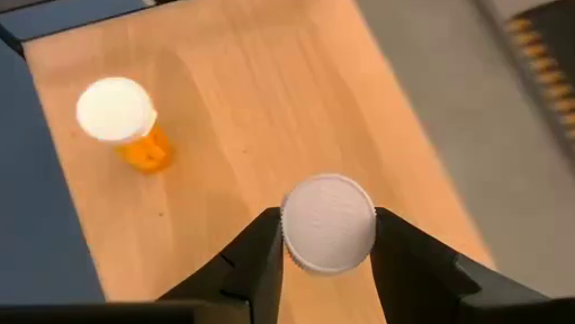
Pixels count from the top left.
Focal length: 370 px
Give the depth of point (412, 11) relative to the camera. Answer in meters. 1.40
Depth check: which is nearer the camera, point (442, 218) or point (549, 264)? point (442, 218)
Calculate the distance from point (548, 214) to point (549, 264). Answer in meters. 0.18
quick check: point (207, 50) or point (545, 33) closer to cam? point (207, 50)
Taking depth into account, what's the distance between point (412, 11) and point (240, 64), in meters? 1.39
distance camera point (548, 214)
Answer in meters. 1.26
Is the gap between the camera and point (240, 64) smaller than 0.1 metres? Nope
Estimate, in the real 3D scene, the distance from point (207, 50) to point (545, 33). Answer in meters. 1.77
